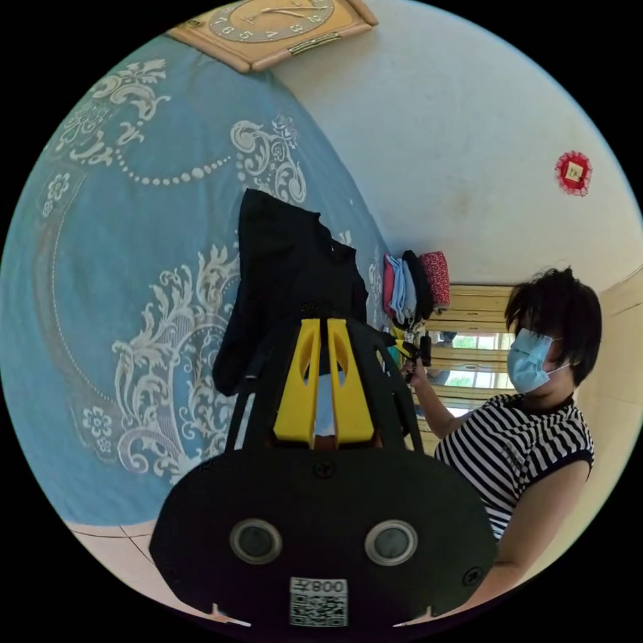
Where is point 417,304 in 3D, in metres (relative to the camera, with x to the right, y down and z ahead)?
(0.598, -0.142, 1.096)

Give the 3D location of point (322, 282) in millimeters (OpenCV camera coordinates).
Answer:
(-2, -124, 521)

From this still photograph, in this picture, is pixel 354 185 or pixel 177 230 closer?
pixel 177 230

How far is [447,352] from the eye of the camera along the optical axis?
170.7 cm

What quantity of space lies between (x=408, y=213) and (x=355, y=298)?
62.9cm

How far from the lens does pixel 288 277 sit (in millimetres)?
398

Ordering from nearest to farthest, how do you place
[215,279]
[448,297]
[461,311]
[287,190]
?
[215,279] → [287,190] → [448,297] → [461,311]

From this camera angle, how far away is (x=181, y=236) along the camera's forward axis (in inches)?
7.80

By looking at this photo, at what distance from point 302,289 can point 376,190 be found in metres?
0.711

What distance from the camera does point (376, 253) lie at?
101.6 centimetres

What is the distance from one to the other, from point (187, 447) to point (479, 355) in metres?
2.302

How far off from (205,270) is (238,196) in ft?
0.500

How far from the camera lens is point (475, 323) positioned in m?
1.562

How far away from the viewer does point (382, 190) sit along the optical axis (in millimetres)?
739

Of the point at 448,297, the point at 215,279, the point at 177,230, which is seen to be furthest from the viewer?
the point at 448,297

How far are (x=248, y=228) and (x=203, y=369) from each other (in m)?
0.241

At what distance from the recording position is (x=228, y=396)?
27.8 centimetres

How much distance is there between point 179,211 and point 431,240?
1.339m

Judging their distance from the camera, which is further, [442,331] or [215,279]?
[442,331]

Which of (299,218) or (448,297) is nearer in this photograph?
(299,218)

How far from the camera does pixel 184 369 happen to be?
0.214 metres

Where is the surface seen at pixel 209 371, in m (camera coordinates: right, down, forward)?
(-0.174, 0.068, 0.253)

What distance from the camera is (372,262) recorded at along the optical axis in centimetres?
93.4
